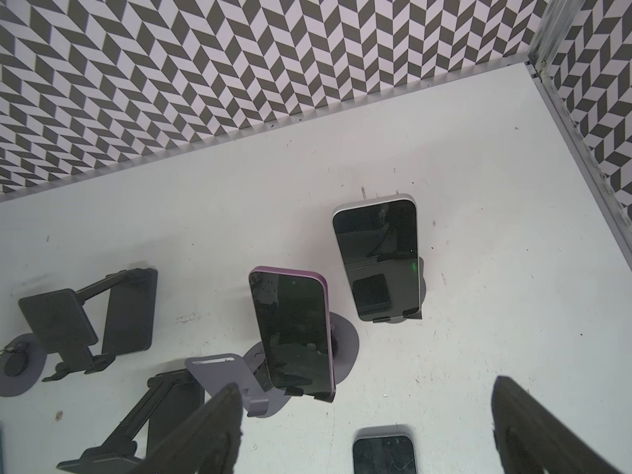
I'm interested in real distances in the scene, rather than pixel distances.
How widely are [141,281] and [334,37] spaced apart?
0.447 m

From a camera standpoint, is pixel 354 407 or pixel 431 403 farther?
pixel 354 407

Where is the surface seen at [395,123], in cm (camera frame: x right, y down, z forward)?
(13.9, -18.1, 44.3)

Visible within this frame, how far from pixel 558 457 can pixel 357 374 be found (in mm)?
292

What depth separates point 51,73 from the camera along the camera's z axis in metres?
0.427

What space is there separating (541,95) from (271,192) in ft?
1.514

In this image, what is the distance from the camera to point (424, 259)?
1.139ft

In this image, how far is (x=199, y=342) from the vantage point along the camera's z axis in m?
0.394

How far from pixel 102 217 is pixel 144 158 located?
12.5 cm

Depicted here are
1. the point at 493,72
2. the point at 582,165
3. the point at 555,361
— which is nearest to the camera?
the point at 555,361

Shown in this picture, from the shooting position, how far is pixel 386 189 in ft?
1.315

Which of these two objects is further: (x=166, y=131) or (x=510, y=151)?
(x=166, y=131)

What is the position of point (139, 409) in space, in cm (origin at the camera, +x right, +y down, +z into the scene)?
(-19.8, 18.5, 32.9)

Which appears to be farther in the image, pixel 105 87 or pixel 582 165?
pixel 105 87

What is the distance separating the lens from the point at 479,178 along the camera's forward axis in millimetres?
367

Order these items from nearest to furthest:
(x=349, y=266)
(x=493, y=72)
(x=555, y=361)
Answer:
(x=349, y=266) → (x=555, y=361) → (x=493, y=72)

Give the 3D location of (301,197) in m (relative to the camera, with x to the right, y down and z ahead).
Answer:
(-0.017, -0.058, 0.437)

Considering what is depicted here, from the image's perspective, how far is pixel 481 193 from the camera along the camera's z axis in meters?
0.358

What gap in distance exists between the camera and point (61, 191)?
566mm

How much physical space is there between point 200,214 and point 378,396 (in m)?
0.382

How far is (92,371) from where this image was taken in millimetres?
376

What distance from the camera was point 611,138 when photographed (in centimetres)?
32.7

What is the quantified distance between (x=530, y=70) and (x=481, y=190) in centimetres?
25.3
